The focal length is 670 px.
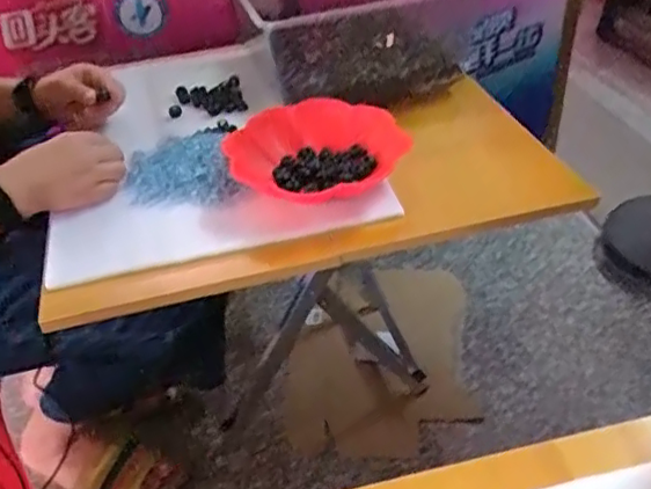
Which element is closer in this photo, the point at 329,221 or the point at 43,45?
the point at 329,221

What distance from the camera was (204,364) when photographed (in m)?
1.05

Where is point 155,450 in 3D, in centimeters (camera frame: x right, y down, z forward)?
(-26.9, 32.6, 106.3)

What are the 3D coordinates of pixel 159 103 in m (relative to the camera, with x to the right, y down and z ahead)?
(-0.264, -0.224, 1.066)

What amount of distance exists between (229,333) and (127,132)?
359 mm

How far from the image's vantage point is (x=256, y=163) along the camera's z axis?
2.679ft

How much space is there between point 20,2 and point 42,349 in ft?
2.48

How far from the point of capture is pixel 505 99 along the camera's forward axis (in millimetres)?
1585

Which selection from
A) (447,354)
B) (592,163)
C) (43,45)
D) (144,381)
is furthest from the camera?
(592,163)

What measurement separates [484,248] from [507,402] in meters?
0.45

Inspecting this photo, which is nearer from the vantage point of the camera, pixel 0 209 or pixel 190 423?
pixel 0 209

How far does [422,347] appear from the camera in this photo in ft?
4.21

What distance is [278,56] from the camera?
3.006 feet

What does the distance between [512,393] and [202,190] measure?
703 millimetres

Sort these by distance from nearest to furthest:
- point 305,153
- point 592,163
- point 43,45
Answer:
point 305,153 < point 43,45 < point 592,163

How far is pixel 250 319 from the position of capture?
3.304ft

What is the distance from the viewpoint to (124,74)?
3.408 ft

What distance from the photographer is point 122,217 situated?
0.78 metres

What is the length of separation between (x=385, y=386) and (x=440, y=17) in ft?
2.01

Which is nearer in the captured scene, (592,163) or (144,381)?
(144,381)

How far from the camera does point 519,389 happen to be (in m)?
1.20

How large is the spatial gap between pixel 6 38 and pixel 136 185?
0.85 m

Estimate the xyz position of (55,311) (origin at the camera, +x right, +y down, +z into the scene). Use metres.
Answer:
(-0.265, 0.065, 0.658)
